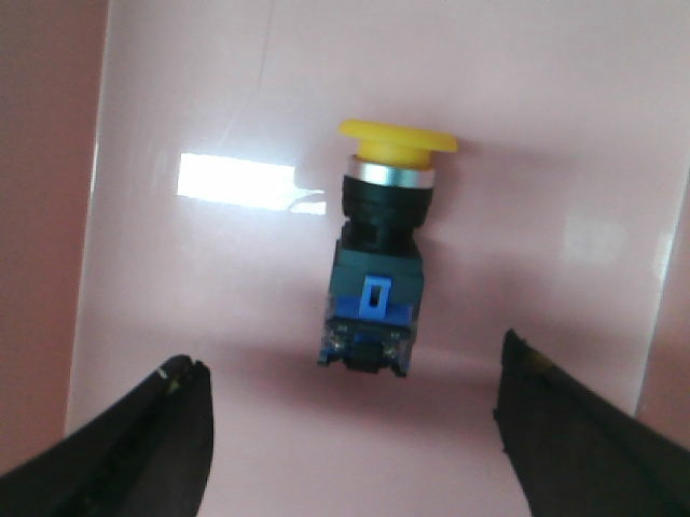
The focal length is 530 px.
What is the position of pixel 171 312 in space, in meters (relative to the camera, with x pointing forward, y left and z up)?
(0.199, 0.064, -0.025)

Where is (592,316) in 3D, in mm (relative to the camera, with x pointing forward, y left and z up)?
(201, -94, -26)

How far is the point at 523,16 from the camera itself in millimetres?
189

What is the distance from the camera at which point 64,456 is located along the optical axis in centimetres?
7.6

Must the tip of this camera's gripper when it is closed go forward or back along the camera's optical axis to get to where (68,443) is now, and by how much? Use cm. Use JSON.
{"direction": "back", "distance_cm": 3.6}

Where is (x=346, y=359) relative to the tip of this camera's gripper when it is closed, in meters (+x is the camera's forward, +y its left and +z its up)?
(0.049, 0.001, -0.003)

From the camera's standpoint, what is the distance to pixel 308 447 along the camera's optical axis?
8.11 inches

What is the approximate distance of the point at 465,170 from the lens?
0.637 ft

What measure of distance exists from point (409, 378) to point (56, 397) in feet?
0.43

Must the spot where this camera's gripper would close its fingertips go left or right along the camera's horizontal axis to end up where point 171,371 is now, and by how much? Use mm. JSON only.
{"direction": "left", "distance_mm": 36}

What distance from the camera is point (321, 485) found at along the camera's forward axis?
20.8 centimetres

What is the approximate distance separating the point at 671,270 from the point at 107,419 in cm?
19.5

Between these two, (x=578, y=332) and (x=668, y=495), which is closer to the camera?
(x=668, y=495)

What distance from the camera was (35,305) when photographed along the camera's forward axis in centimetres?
17.7

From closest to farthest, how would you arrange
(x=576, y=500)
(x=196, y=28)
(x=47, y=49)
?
(x=576, y=500)
(x=47, y=49)
(x=196, y=28)

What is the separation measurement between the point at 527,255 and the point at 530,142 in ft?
0.14

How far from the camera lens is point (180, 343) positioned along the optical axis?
7.90 inches

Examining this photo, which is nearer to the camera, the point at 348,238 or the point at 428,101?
the point at 348,238

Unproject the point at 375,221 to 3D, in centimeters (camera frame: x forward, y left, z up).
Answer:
(15.8, -1.0, 0.7)

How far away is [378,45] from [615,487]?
15.9cm

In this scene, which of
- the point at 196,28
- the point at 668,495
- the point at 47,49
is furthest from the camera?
the point at 196,28

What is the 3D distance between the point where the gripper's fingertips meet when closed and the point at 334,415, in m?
0.09

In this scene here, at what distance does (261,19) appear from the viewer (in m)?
0.19

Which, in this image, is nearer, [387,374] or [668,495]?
[668,495]

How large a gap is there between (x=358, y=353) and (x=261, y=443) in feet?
0.23

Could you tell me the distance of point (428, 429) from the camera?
20.5cm

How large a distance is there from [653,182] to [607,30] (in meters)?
0.06
